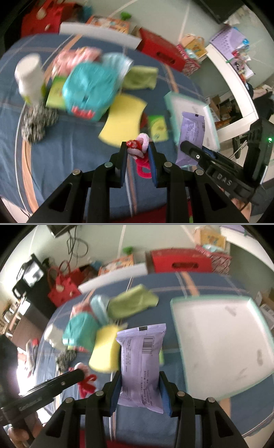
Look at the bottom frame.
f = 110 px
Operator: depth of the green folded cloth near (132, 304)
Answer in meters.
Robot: roughly 0.279 meters
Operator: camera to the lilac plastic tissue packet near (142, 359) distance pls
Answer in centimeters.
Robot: roughly 10.4 centimeters
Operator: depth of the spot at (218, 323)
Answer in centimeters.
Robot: roughly 20.6 centimeters
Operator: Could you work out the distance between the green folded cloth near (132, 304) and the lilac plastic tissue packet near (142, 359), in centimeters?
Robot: roughly 22.0 centimeters
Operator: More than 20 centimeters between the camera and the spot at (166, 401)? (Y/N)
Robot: N
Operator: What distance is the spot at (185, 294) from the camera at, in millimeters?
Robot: roughly 281 millimeters
